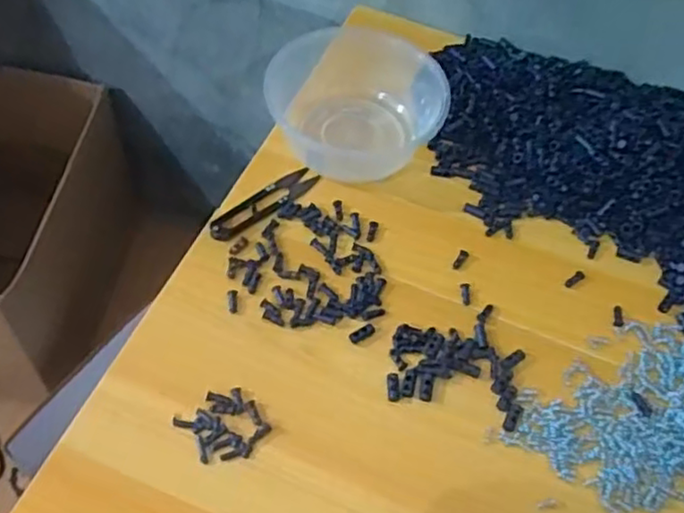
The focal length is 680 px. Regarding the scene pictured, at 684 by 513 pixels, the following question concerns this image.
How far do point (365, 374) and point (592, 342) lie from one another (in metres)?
0.166

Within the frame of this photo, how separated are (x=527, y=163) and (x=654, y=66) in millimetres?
174

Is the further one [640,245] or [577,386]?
[640,245]

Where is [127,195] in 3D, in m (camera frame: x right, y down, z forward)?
(-0.323, -0.092, 1.026)

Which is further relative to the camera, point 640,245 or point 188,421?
point 640,245

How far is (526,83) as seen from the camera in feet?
2.008

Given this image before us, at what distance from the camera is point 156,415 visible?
17.25 inches

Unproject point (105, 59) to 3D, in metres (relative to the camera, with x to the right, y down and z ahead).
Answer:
(-0.317, -0.265, 0.917)

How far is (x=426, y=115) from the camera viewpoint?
54.6 cm

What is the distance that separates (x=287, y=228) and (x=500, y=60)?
269 millimetres

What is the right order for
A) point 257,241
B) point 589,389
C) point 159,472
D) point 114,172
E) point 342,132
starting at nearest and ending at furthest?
point 159,472 → point 589,389 → point 257,241 → point 342,132 → point 114,172

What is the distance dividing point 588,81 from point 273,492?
44.5 cm

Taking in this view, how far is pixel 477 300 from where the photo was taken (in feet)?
1.639

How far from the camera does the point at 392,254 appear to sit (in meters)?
0.517

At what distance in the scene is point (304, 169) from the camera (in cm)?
55.9

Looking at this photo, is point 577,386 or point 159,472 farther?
point 577,386

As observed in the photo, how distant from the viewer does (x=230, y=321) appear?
0.476 metres

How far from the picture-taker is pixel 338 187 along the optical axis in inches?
21.67

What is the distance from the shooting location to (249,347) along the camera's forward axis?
46.7 cm

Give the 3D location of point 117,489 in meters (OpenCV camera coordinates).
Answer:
(-0.136, 0.141, 0.413)

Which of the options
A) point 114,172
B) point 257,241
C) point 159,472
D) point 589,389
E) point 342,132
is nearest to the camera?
point 159,472

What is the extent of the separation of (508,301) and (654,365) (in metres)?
0.108
